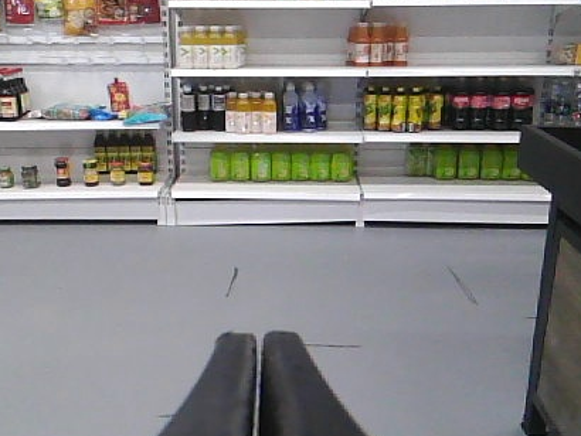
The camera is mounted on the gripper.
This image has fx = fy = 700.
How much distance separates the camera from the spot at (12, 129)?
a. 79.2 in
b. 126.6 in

b. 126.6 in

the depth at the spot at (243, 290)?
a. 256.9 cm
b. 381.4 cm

a. 256.9 cm

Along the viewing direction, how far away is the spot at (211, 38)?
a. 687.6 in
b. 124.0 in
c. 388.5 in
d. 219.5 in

b. 124.0 in

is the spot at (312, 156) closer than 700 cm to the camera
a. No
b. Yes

b. Yes

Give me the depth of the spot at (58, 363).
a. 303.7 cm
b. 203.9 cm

b. 203.9 cm

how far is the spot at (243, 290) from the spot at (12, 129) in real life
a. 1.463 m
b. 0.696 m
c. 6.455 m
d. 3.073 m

a. 1.463 m

